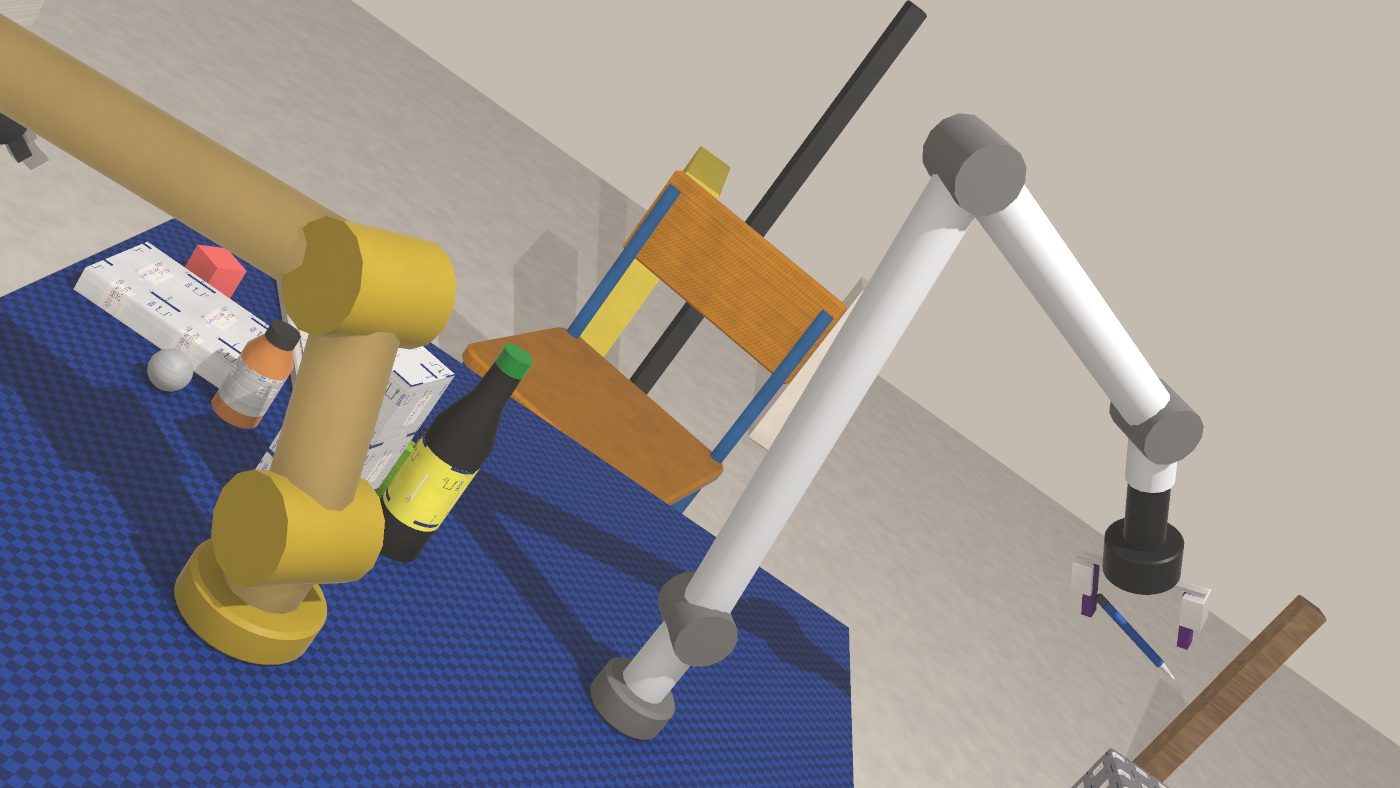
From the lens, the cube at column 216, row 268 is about 146 cm away.
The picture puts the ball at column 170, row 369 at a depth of 127 cm.
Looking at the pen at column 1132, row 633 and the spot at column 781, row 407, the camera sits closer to the pen at column 1132, row 633.
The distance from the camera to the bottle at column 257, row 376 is 129 cm.
